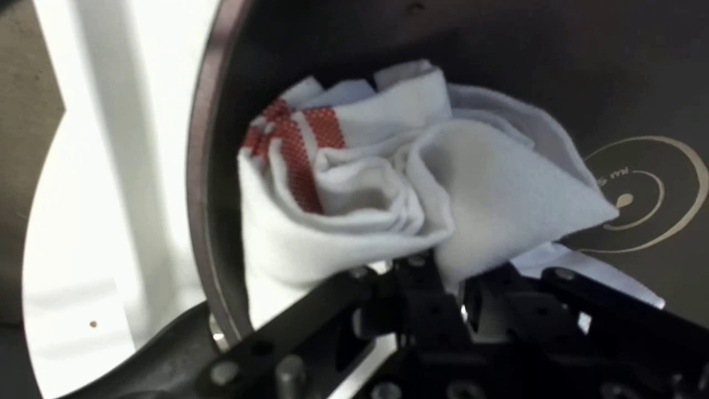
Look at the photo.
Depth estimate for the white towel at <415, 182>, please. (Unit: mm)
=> 139 millimetres, roughly.
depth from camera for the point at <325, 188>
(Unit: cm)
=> The camera is 14.4 centimetres from the point at <325, 188>.
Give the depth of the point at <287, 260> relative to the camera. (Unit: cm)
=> Depth: 14.1 centimetres.
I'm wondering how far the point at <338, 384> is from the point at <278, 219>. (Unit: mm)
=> Looks like 55 millimetres.
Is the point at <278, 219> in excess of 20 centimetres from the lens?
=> No
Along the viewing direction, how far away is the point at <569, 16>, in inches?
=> It's about 5.6 inches away.
